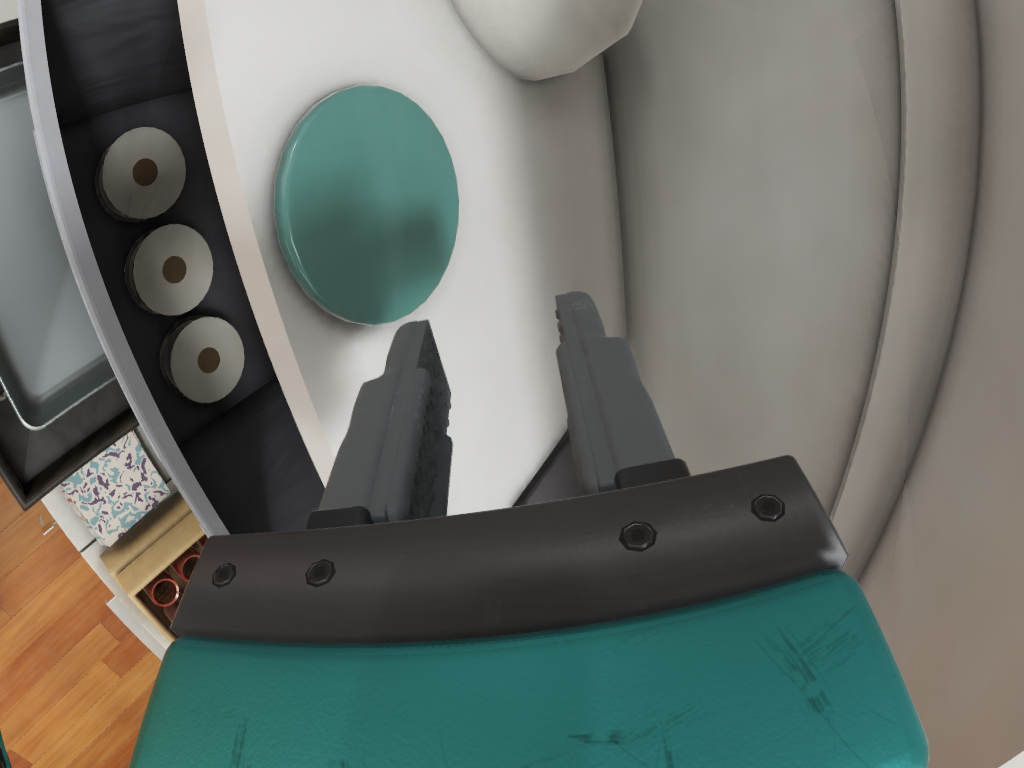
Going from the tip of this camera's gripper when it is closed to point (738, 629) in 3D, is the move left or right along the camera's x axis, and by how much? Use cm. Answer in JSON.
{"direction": "right", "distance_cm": 2.8}

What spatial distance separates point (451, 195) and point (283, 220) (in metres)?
0.088

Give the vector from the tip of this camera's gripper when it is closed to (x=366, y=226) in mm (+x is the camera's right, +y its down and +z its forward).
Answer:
(-50, -47, 22)

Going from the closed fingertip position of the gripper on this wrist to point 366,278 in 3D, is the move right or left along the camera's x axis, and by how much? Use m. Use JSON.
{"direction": "left", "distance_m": 0.051}

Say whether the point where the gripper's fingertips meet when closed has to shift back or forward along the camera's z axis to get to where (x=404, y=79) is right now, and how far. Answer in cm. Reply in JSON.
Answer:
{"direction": "forward", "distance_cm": 3.1}

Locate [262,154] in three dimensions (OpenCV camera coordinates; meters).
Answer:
(-0.081, -0.075, 0.139)

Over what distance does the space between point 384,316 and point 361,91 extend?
8.8 centimetres

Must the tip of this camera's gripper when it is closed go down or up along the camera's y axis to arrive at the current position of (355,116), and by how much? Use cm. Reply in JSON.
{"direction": "up", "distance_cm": 8.5}

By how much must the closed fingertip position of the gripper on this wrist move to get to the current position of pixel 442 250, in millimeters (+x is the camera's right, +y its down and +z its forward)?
(-27, -47, 62)

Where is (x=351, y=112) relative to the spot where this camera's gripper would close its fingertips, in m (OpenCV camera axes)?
(-0.054, -0.086, 0.004)

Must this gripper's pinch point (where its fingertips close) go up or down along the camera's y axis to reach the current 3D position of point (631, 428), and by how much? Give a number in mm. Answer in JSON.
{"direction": "down", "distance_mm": 20}

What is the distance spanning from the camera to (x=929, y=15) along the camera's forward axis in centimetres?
19.1

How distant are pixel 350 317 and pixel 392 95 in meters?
0.089

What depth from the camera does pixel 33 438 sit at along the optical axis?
35.2 centimetres

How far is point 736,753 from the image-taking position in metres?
0.035

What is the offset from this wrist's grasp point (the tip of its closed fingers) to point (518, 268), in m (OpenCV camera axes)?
(0.007, -0.056, 0.135)

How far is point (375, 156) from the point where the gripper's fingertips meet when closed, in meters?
0.090

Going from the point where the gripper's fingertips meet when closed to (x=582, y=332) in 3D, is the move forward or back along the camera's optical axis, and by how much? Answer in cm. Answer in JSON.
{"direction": "back", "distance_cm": 3.1}

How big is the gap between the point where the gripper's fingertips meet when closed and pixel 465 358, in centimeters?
10.6

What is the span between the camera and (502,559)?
0.201 feet
